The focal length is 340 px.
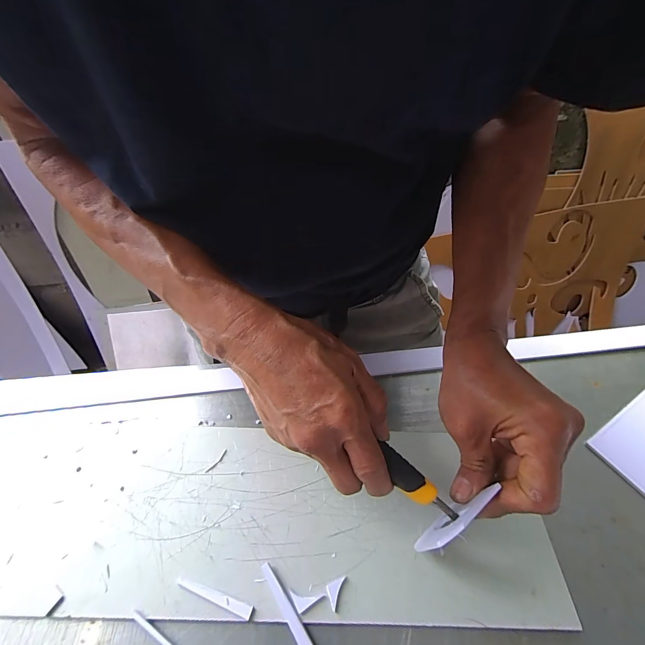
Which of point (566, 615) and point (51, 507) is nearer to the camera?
point (566, 615)

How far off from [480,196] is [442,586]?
0.30 metres

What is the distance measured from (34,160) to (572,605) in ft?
1.66

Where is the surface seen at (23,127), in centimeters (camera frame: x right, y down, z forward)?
(-21.1, -13.8, 23.7)

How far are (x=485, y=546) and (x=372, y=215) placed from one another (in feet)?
0.90

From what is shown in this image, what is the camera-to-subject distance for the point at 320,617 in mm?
232

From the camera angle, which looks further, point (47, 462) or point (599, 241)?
point (599, 241)

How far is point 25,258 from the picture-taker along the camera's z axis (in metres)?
0.96

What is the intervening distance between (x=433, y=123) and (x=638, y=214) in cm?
122.2

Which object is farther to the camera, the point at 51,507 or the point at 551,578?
the point at 51,507

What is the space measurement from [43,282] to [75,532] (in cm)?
102.0

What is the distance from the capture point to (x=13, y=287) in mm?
914

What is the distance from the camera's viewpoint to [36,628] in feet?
0.75

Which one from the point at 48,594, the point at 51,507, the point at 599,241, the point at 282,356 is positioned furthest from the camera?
the point at 599,241

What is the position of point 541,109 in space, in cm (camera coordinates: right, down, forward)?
(17.4, -16.9, 26.6)

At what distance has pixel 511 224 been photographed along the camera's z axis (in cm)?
26.7

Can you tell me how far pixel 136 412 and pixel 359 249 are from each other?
0.27 metres

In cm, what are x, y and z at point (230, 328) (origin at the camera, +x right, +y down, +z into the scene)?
(-6.1, 0.4, 22.2)

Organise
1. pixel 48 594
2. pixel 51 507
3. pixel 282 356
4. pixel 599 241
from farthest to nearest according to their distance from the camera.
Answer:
pixel 599 241 → pixel 51 507 → pixel 48 594 → pixel 282 356

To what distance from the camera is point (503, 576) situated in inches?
9.77

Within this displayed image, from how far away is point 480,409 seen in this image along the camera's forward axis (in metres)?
0.23

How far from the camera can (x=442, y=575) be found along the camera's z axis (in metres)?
0.25

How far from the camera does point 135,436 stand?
0.32 m
